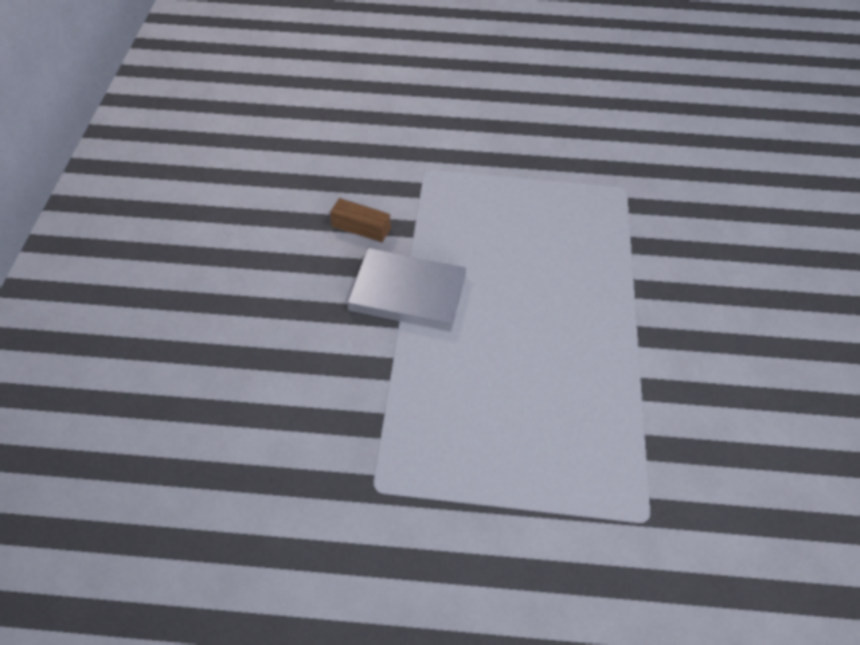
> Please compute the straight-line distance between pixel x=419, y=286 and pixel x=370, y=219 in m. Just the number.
0.099
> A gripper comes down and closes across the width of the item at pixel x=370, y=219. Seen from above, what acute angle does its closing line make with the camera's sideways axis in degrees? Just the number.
70
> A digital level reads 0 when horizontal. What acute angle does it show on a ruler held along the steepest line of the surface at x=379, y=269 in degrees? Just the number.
0
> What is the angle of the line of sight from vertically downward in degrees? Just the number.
34
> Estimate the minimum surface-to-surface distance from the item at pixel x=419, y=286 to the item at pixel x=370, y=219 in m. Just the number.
0.022
